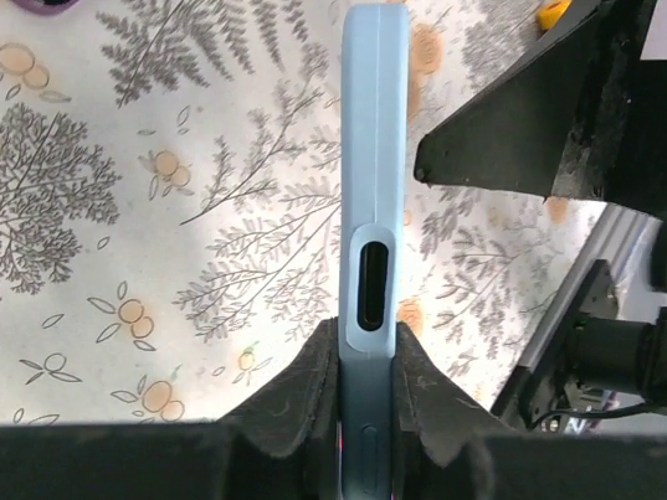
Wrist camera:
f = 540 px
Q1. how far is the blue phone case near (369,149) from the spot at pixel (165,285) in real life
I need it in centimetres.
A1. about 15 centimetres

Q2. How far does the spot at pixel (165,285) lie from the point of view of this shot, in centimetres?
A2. about 22 centimetres

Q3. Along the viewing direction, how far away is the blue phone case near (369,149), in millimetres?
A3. about 97 millimetres

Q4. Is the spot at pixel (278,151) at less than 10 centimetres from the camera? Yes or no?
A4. no

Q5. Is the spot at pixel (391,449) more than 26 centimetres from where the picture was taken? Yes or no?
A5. no

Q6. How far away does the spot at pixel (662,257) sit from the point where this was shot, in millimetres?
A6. about 77 millimetres

